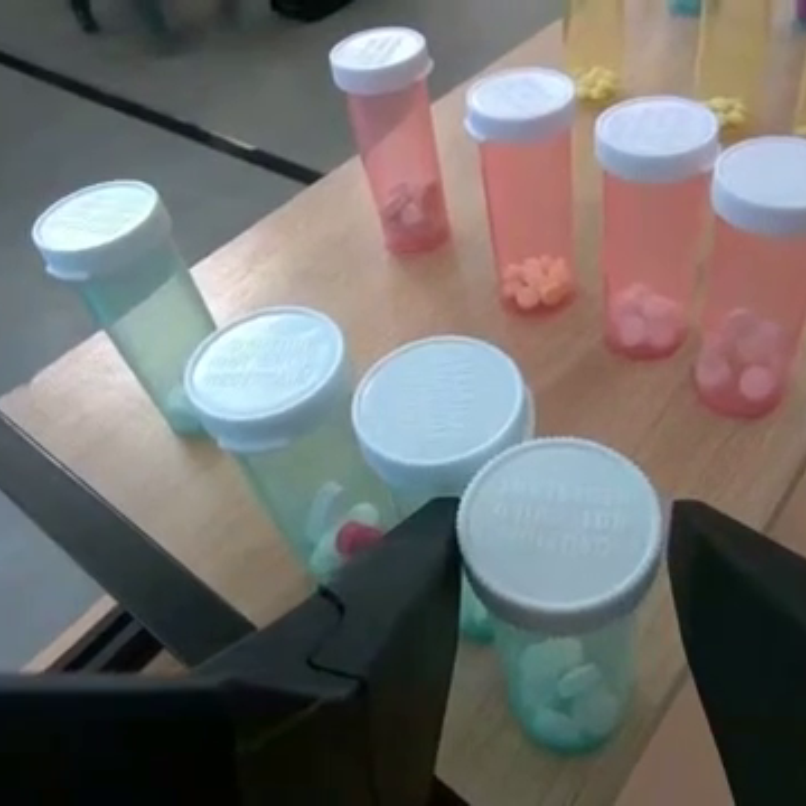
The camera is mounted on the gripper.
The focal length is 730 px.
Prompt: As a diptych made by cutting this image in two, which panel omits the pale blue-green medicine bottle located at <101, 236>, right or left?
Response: Right.

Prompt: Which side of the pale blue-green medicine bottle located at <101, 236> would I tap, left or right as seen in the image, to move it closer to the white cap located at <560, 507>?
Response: Left.

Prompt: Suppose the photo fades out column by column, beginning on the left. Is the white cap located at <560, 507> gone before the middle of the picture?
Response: No.

